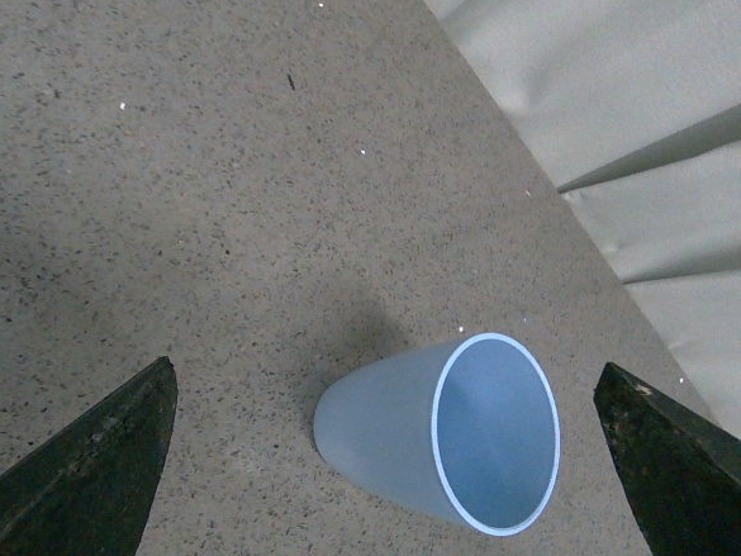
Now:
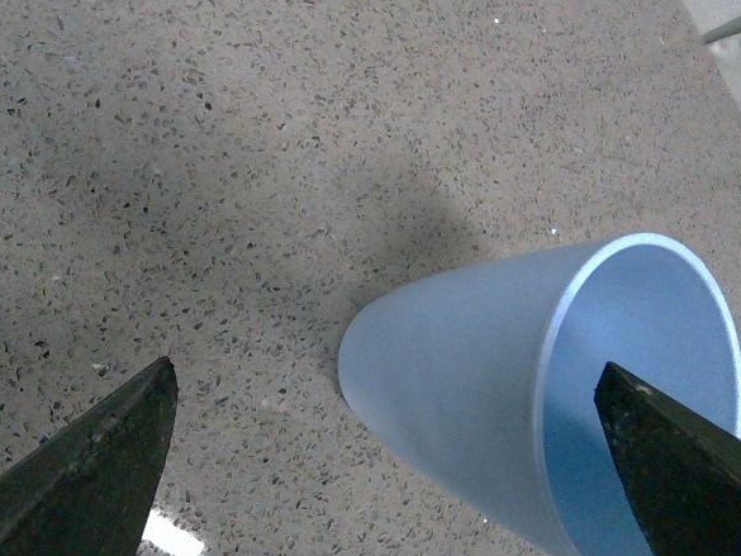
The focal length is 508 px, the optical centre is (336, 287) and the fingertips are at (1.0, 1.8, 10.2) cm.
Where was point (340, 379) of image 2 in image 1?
[315, 437]
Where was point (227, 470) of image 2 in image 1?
[238, 504]
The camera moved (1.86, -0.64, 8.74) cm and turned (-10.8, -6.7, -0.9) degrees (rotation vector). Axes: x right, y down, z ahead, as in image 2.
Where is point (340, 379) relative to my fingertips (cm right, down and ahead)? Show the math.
Match in image 1: (315, 437)
Lens distortion: small
With the camera's turn undone = (315, 437) rotated by (10.8, 6.7, 0.9) degrees = (373, 337)
Disparity in y = 337 - 379 = -42 px
Pixels from centre = 337 - 287 = 50 px
Depth = (focal length · move down - pixels from centre · move ahead) / disparity = (508 · (-0.64) - 50 · 8.74) / (-42) = (-325.12 - 437) / (-42) = -762.12 / (-42) = 18.1 cm
Right of the camera = (x - centre x) · depth / focal length = (340 - 336) · 18.1 / 508 = 0.1 cm
Down from the camera = (y - centre y) · depth / focal length = (379 - 287) · 18.1 / 508 = 3.3 cm
From the fingertips = (right, down, depth) - fingertips = (0.1, 3.3, 18.1) - (1.0, 1.8, 10.2) = (-0.9, 1.5, 7.9) cm
Between the fingers? no
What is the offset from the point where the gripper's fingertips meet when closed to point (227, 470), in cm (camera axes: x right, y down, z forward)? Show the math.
Match in image 1: (238, 504)
Lens distortion: small
With the camera's turn undone = (238, 504) rotated by (10.8, 6.7, 0.9) degrees = (300, 395)
Disparity in y = 395 - 470 = -75 px
Pixels from centre = 395 - 287 = 108 px
Depth = (focal length · move down - pixels from centre · move ahead) / disparity = (508 · (-0.64) - 108 · 8.74) / (-75) = (-325.12 - 943.92) / (-75) = -1269.04 / (-75) = 16.9 cm
Right of the camera = (x - centre x) · depth / focal length = (227 - 336) · 16.9 / 508 = -3.6 cm
Down from the camera = (y - centre y) · depth / focal length = (470 - 287) · 16.9 / 508 = 6.1 cm
From the fingertips = (right, down, depth) - fingertips = (-3.6, 6.1, 16.9) - (1.0, 1.8, 10.2) = (-4.6, 4.3, 6.7) cm
Between the fingers? no
